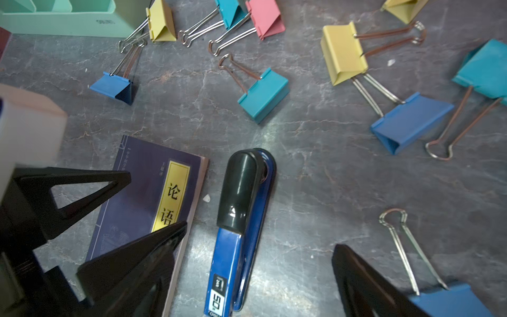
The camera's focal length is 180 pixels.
the blue clip @ <400, 127> above/below tool axis (wrist cam) (cm; count down as positive) = -3.8
shift to point the fingers at the teal binder clip @ <266, 93> (cm; use signs: + is right and down) = [+1.6, -5.9]
lateral gap from the gripper to the blue clip @ <400, 127> (cm; use signs: + is right) = +13.6
gripper approach distance the teal binder clip @ <266, 93> (cm) = 13.9
the pink clip @ <263, 11> horizontal offset from tool tip (cm; positive means right) = +1.3
the pink clip @ <263, 11> observed depth (cm) = 21.0
the blue clip @ <400, 127> forward separation from fingertips along the tool axis (cm) = 9.5
